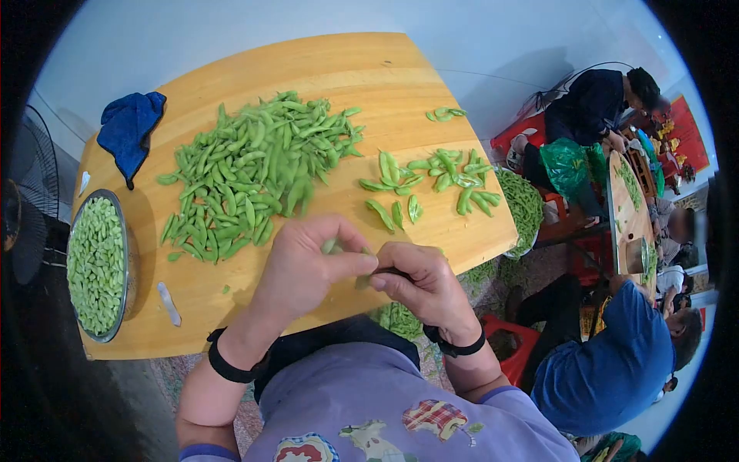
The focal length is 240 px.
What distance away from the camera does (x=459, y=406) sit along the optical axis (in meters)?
0.203

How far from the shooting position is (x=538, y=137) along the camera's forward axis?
120.4 cm

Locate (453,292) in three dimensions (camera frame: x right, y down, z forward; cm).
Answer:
(8.1, 5.6, 20.1)

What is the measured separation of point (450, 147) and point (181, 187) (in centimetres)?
47.5

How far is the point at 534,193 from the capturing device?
90.7 centimetres

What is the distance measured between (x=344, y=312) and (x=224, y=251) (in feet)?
0.612

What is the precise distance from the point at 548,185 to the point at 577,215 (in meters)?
0.411

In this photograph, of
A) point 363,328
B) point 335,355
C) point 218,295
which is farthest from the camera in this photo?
point 363,328

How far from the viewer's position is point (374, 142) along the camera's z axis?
1.200ft

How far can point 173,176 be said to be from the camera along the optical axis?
293 millimetres

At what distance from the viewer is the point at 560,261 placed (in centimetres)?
117.8

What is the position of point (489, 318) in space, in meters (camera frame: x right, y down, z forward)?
(0.645, 0.460, 1.049)

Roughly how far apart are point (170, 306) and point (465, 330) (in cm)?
40.0

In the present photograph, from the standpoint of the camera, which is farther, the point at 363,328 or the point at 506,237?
the point at 363,328

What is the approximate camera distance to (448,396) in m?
0.227

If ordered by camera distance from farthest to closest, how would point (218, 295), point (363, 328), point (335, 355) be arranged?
point (363, 328), point (335, 355), point (218, 295)

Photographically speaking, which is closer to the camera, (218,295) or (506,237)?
(218,295)

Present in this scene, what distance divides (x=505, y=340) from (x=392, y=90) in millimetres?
1091

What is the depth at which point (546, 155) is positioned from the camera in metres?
0.831

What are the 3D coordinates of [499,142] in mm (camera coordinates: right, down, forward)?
(925, -604, 1364)

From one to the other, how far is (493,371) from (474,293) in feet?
3.119

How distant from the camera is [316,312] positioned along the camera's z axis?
296 mm
